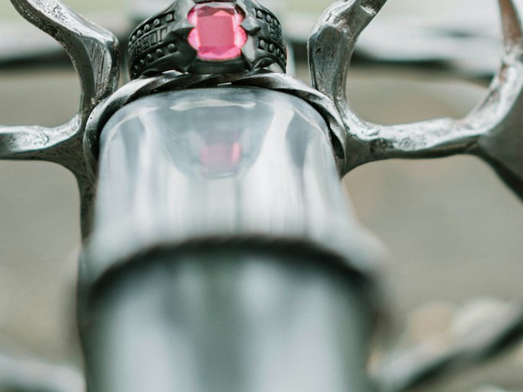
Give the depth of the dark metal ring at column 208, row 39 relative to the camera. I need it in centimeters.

Close to 22.2 cm.

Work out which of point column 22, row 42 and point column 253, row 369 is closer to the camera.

That would be point column 253, row 369.

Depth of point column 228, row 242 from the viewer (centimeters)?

Somewhere near 19.2 cm.

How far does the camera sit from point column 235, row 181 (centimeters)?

19.9 cm or so.

